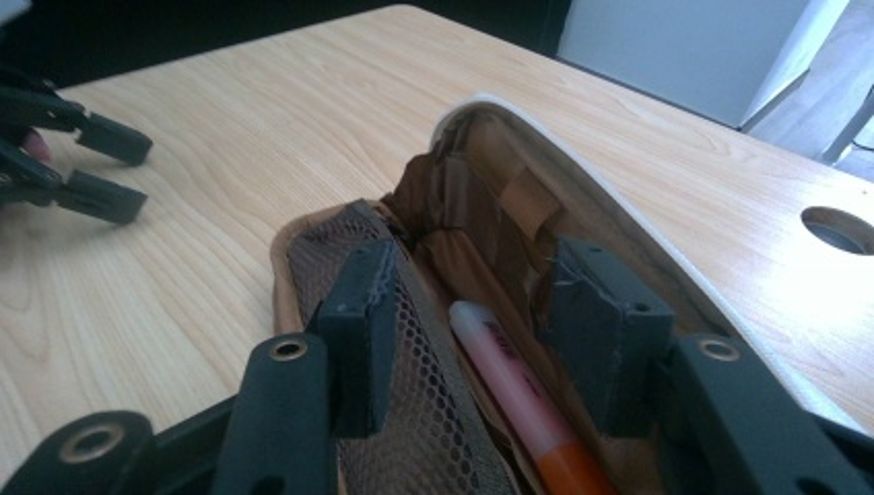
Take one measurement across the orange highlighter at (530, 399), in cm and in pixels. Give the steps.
Actual size ≈ 1.9 cm
Edge pixels: (507, 416), (544, 391)
Apparent size = √((544 - 507)² + (416 - 391)²) = 45 px
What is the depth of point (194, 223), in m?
0.287
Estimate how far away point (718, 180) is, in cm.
34.6
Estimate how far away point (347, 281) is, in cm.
8.6
